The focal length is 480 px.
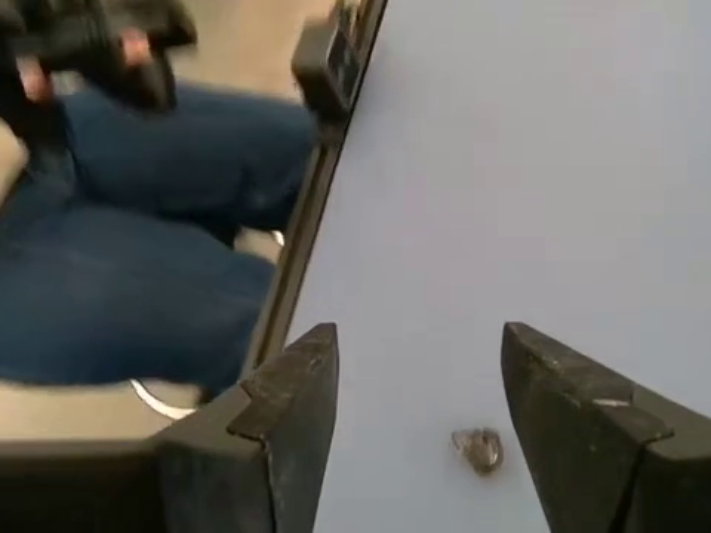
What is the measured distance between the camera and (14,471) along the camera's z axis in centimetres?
3.5

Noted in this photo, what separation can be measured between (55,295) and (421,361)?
1.349 feet

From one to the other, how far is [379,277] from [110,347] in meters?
0.344

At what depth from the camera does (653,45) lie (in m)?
0.299

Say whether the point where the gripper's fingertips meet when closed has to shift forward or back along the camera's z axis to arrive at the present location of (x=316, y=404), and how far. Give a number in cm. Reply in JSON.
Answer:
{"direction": "back", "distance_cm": 3.0}

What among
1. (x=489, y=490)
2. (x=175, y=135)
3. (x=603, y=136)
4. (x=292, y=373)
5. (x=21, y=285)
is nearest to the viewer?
(x=292, y=373)

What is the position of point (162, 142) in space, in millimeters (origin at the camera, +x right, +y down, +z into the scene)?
(-225, -145, 567)

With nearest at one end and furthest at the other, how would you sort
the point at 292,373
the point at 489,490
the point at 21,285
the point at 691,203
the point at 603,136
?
the point at 292,373, the point at 489,490, the point at 691,203, the point at 603,136, the point at 21,285

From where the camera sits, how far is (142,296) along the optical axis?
0.503 meters

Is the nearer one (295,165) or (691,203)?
(691,203)

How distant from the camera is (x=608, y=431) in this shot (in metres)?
0.064

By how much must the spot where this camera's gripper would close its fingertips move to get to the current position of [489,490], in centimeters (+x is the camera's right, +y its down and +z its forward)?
(4.8, 8.8, 11.4)

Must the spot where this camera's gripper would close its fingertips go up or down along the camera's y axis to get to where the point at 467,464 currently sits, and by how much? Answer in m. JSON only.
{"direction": "down", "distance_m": 0.078}

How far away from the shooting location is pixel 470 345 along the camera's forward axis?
253mm

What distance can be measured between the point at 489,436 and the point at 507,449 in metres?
0.011

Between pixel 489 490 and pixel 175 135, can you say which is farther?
pixel 175 135

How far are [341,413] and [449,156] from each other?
172 millimetres

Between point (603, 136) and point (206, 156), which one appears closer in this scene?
point (603, 136)

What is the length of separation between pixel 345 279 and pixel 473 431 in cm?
11.3

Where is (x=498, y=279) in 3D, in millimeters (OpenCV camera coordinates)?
(80, 7, 264)

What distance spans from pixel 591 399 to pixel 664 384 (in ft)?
0.635

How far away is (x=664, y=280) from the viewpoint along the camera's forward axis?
0.240 metres

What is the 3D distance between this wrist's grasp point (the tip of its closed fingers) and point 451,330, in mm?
157

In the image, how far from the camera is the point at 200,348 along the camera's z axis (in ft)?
1.658

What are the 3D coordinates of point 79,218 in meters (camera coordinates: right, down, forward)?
(-0.303, -0.053, 0.537)

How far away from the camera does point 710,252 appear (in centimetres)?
23.9

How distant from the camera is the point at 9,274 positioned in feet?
1.617
